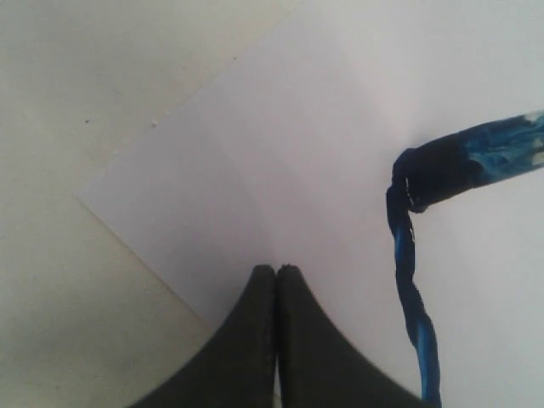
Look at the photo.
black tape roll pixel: Not in the image
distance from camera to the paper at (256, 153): 0.130 m
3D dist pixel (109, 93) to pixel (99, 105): 0.004 m
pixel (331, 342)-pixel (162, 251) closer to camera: Pixel (331, 342)
